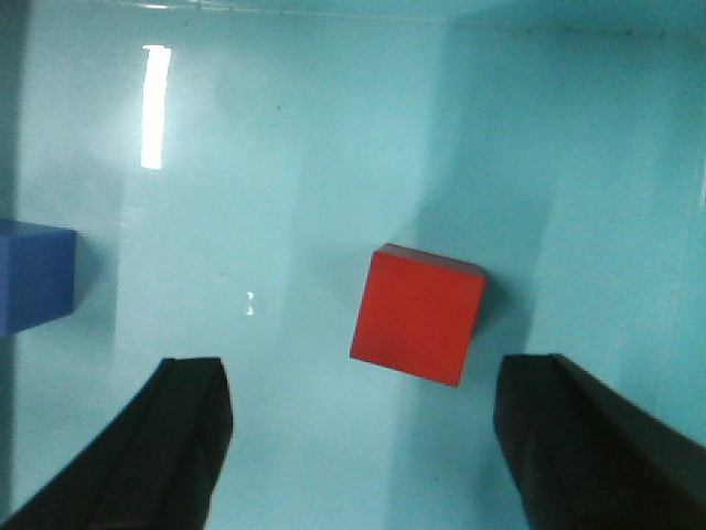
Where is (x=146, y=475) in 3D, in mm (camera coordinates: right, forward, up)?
(-30, 81, -34)

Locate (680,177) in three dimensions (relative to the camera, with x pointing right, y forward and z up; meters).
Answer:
(0.110, 0.185, 0.024)

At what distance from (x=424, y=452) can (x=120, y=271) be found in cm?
13.7

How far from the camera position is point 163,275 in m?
0.21

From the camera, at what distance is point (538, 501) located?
89 millimetres

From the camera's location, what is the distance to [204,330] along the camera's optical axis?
21.5 centimetres

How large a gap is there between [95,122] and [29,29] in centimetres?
4.6

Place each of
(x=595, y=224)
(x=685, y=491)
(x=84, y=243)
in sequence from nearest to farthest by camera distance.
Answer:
1. (x=685, y=491)
2. (x=595, y=224)
3. (x=84, y=243)

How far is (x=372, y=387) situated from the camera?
0.21 metres

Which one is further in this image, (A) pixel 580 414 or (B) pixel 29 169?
(B) pixel 29 169

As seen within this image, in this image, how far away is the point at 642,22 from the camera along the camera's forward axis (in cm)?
18.0

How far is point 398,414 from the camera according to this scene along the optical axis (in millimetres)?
206

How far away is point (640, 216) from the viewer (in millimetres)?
188

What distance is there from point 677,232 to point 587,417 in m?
0.12

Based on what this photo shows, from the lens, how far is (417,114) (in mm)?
198

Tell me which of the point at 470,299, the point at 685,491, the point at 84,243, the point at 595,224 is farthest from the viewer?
the point at 84,243

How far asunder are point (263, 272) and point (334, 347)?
4.0cm

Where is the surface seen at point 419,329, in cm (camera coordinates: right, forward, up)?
(2.1, 16.7, -2.5)

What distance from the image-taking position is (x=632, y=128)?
7.37 inches

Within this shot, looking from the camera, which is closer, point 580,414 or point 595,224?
point 580,414

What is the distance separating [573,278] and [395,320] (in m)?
0.07

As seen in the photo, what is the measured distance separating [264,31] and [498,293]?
0.426 feet

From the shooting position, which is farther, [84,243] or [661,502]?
[84,243]
